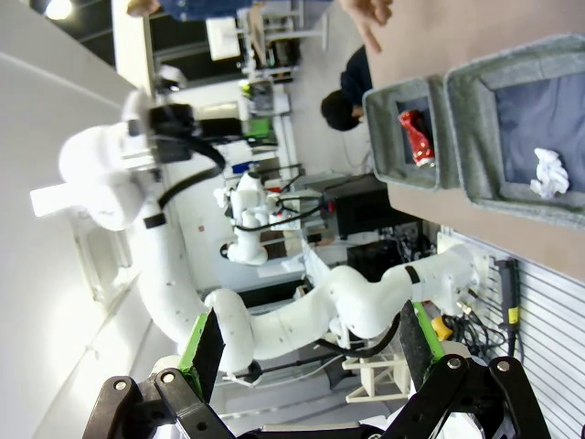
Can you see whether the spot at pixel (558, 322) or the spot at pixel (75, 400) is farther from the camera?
The spot at pixel (75, 400)
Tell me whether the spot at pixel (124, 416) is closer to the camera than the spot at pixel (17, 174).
Yes
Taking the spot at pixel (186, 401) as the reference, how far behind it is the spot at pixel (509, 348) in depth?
56.5 cm
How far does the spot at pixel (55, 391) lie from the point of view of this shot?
154.7 cm
